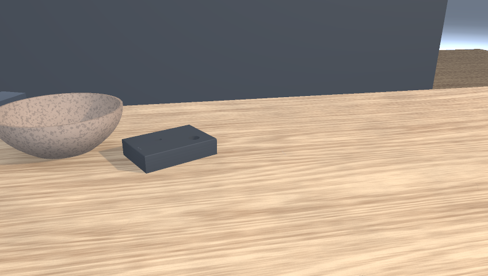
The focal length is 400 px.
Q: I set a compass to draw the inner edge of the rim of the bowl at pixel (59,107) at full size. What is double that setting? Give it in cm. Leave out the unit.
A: 12.8
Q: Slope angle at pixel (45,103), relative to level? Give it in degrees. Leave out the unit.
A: 75
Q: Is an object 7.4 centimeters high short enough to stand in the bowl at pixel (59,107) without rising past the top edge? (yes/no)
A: no
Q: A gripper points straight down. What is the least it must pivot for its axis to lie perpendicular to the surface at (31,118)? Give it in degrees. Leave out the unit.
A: 57
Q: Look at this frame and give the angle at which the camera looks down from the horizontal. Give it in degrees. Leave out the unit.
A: 21
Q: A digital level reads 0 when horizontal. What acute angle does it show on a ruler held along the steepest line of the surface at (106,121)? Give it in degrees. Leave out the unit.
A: 79
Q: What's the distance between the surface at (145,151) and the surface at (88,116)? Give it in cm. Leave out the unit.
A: 14.3
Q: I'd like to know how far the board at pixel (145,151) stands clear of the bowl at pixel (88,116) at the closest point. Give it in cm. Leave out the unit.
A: 1.6
